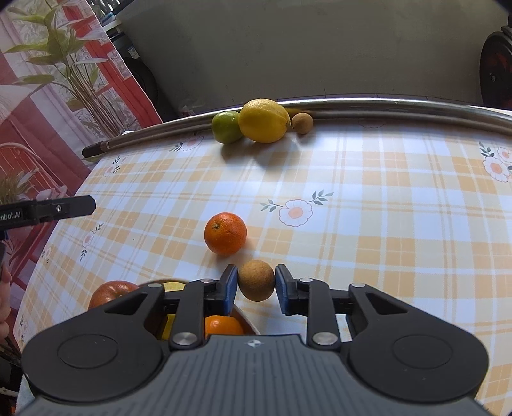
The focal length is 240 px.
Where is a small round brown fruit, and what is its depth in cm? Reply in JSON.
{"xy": [256, 280], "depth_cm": 12.3}
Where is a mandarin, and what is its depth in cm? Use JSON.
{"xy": [226, 233], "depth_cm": 19.6}
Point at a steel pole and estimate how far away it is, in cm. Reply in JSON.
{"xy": [400, 108], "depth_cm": 23.2}
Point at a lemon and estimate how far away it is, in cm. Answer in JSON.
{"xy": [264, 120], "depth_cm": 26.2}
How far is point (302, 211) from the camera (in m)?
0.217
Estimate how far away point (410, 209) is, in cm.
17.8
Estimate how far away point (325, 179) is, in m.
0.230
